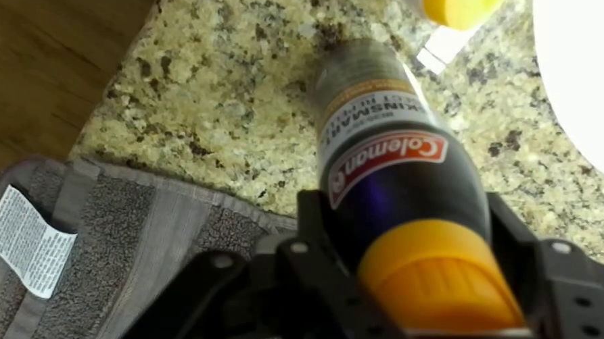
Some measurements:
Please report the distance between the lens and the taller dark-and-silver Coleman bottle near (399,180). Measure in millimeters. around 136mm
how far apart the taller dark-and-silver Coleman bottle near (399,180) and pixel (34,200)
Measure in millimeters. around 267mm
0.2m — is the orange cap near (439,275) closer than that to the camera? yes
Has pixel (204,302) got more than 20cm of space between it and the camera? no
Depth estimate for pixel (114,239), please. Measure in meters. around 0.312m
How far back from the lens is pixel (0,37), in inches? around 46.1in
